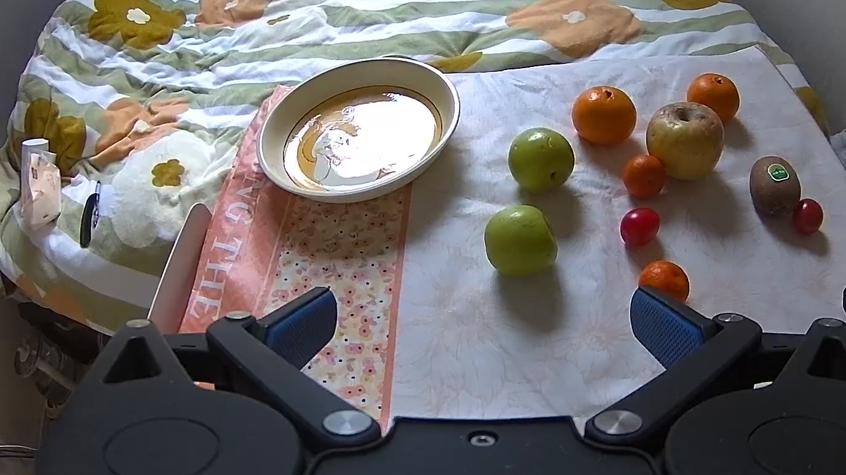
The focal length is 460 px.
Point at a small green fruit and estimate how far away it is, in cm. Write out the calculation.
Location: (521, 246)
Edge pixels: (510, 206), (527, 273)
Size in pixels = sqrt((527 - 510)^2 + (273 - 206)^2) = 69 px
Actual size ≈ 4.8 cm
Depth = focal length * actual size / size in pixels = 460 * 4.8 / 69 = 32.0 cm
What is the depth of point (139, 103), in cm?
83.8
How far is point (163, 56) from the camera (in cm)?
93.0
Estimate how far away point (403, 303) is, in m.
0.32
